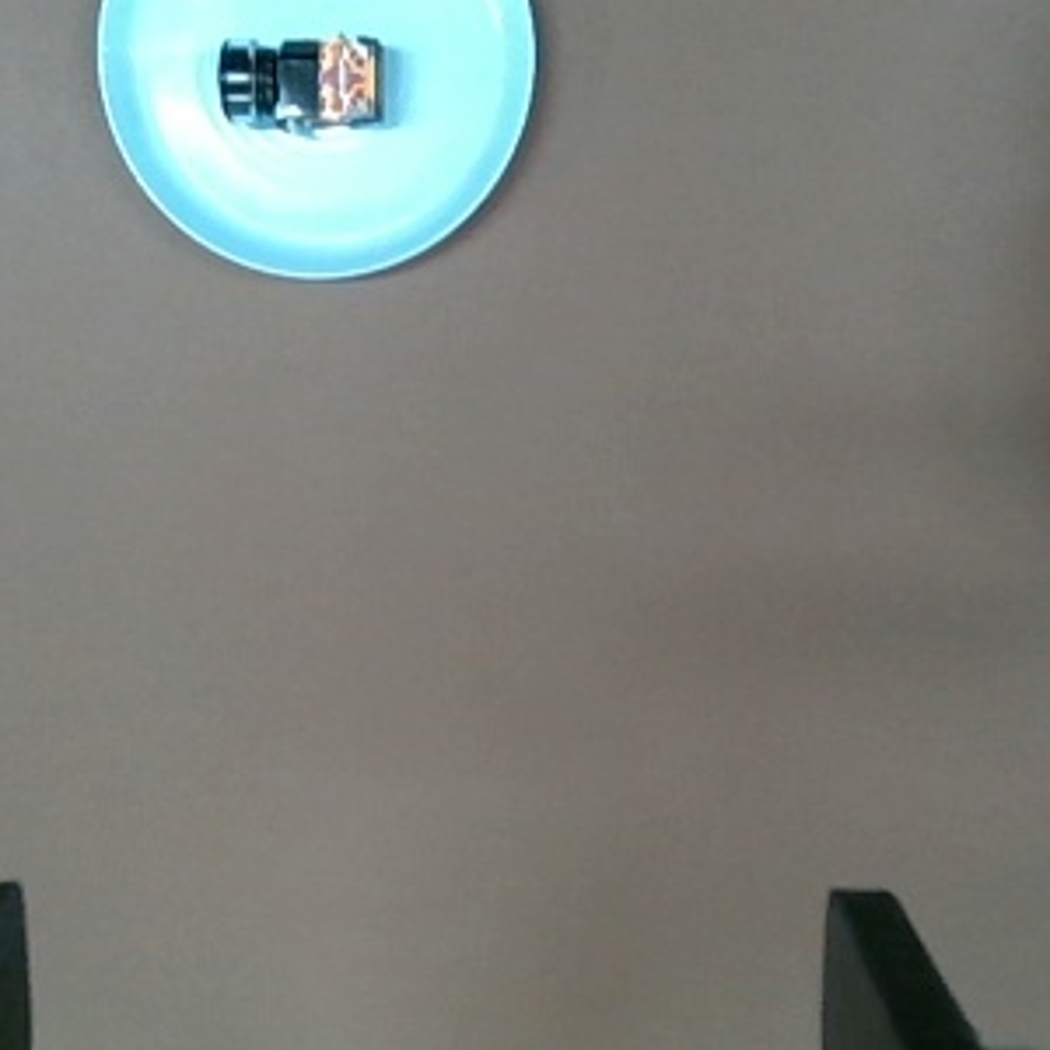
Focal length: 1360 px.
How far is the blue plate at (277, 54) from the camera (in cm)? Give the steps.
Actual size ≈ 18.5 cm
Edges: (99, 54), (533, 54)
Apparent size = 533 − 99 = 434 px
Depth = focal length × actual size / apparent size = 1360 × 18.5 / 434 = 58.0 cm
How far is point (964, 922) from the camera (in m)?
0.643
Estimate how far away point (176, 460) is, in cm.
61.5
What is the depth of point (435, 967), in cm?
65.1
